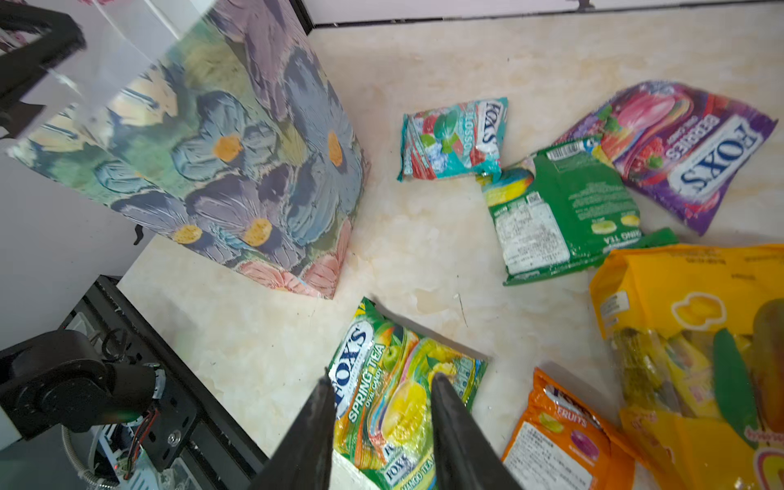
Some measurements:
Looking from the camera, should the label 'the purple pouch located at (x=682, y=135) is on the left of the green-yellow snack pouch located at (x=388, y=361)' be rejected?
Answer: yes
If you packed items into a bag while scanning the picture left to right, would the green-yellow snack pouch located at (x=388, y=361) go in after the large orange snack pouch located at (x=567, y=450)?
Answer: no
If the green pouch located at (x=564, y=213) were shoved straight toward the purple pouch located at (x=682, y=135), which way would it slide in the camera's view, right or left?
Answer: right
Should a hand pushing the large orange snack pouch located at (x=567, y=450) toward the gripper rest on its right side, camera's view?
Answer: yes
